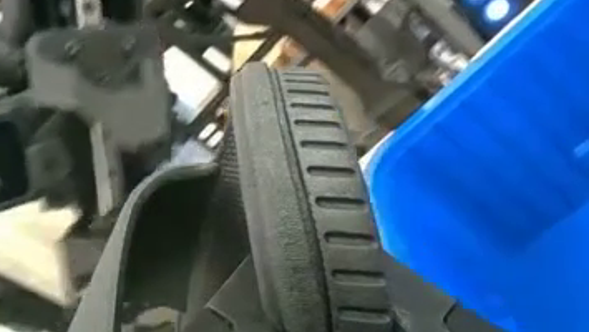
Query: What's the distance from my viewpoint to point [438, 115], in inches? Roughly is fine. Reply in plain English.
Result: Relative to the camera, point [438, 115] sits at a depth of 19 in.
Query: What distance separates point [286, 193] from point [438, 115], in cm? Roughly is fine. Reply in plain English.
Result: Point [286, 193] and point [438, 115] sit about 42 cm from each other.
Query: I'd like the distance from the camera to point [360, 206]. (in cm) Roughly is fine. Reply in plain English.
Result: The estimated depth of point [360, 206] from the camera is 9 cm.
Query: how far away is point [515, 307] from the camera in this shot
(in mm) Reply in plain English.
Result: The camera is separated from point [515, 307] by 535 mm.
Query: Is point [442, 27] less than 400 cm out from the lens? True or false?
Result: true
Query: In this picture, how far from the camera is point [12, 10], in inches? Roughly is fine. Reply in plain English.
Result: The range from the camera to point [12, 10] is 9 in.
